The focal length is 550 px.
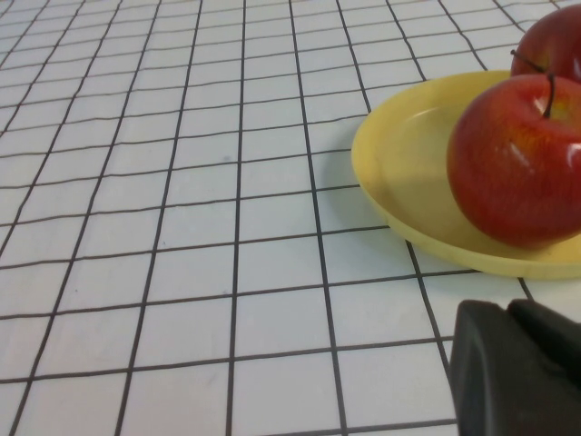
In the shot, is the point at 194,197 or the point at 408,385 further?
the point at 194,197

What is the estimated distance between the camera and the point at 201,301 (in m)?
0.286

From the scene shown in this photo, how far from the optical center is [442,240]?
0.963ft

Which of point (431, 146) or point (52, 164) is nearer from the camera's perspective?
point (431, 146)

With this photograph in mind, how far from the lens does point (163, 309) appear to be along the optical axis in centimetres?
28.5

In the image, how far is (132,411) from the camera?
244 millimetres

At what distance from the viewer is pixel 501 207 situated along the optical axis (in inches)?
9.97

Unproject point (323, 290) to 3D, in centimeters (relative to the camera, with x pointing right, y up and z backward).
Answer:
(1.9, -3.3, -28.1)

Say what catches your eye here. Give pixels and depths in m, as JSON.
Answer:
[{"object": "yellow plate", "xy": [408, 173], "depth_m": 0.338}]

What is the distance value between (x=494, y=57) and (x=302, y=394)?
0.326 meters

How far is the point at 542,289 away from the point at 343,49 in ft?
0.958

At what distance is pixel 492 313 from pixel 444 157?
25.6 centimetres

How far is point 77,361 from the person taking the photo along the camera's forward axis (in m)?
0.268

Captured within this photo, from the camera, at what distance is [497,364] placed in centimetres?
8.5

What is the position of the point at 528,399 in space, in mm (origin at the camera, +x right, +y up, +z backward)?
(33, -24, -75)

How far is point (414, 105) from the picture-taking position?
1.238 feet

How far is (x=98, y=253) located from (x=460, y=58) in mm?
315

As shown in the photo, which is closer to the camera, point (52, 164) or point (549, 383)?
point (549, 383)
